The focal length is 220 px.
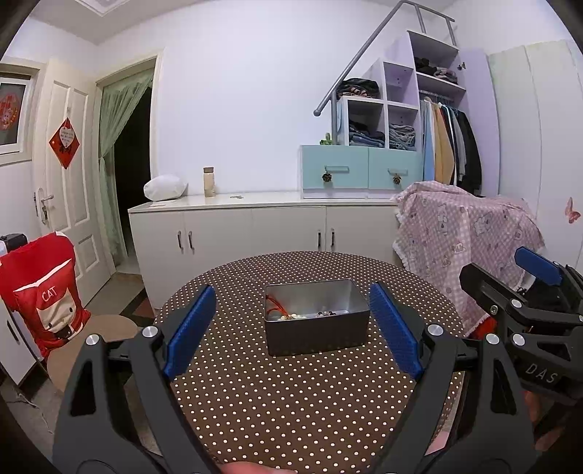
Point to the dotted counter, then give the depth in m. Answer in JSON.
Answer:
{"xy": [291, 401], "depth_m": 0.199}

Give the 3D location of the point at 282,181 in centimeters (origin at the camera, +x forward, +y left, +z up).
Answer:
(151.9, 6.9, 30.2)

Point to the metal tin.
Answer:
[316,316]

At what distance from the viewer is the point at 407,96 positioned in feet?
3.832

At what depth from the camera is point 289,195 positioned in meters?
1.319

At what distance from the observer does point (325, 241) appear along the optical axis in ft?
3.781

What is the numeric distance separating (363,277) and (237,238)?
0.783m

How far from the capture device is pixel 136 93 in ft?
4.603

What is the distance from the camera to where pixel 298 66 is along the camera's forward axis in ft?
4.263

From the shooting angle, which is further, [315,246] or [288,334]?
[315,246]

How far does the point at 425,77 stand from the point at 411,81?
0.120m

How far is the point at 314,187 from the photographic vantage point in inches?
46.50

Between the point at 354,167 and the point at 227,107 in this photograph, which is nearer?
the point at 354,167

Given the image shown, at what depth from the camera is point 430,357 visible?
2.27 inches

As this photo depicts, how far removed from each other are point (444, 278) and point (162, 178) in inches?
66.61

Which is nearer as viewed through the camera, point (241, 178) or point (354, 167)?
point (354, 167)

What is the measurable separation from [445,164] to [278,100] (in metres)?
1.151

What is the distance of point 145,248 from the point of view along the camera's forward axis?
3.682 feet

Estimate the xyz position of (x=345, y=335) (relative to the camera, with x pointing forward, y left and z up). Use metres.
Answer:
(0.276, -0.071, -0.150)
